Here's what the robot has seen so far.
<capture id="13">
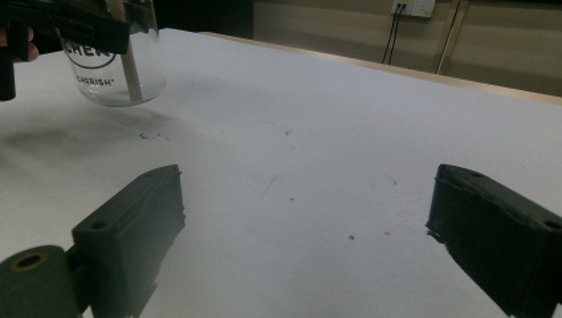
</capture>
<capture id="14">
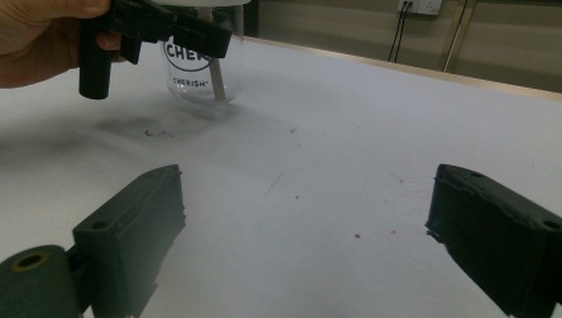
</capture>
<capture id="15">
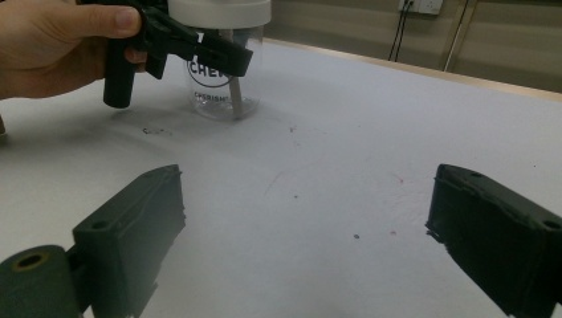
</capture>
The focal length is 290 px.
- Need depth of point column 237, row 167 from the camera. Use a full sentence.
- From the viewpoint of this photo, point column 237, row 167 is 8.5 in away.
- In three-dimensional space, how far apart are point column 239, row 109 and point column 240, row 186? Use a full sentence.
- The distance from point column 239, row 109 to point column 240, row 186 is 3.7 in.
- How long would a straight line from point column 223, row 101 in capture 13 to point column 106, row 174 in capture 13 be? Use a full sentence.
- A string stretched from point column 223, row 101 in capture 13 to point column 106, row 174 in capture 13 would measure 5.8 in.
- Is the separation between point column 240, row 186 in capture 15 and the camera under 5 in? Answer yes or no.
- No.
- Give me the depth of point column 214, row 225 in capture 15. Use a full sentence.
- The distance from the camera to point column 214, row 225 in capture 15 is 6.7 in.
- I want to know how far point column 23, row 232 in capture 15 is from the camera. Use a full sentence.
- The range from the camera to point column 23, row 232 in capture 15 is 6.5 in.
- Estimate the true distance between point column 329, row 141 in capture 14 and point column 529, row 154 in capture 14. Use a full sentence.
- The vector from point column 329, row 141 in capture 14 to point column 529, row 154 in capture 14 has a length of 6.6 in.
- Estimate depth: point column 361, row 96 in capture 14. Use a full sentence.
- The distance from the camera to point column 361, row 96 in capture 14 is 13.0 in.
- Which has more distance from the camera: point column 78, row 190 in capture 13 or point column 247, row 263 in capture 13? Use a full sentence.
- Depth comparison of point column 247, row 263 in capture 13 and point column 78, row 190 in capture 13: the farther is point column 78, row 190 in capture 13.
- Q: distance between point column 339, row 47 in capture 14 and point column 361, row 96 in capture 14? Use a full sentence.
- The segment joining point column 339, row 47 in capture 14 and point column 361, row 96 in capture 14 has a length of 51.4 in.
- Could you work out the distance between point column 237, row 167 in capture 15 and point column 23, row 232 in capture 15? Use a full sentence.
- The estimated distance from point column 23, row 232 in capture 15 to point column 237, row 167 in capture 15 is 5.2 in.
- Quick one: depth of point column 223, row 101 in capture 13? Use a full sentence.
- The camera's distance to point column 223, row 101 in capture 13 comes out to 12.6 in.
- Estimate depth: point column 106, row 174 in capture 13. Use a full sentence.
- The depth of point column 106, row 174 in capture 13 is 8.4 in.
